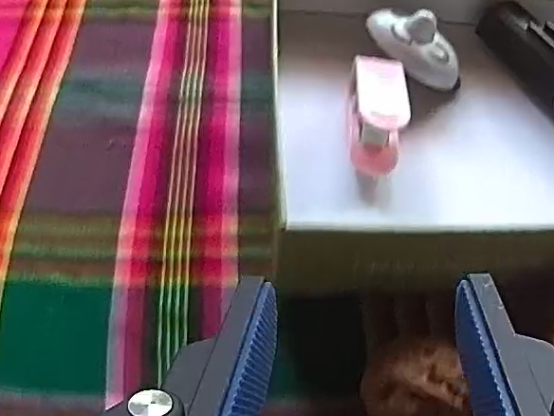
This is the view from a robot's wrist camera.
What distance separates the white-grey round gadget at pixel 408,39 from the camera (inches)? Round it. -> 9 inches
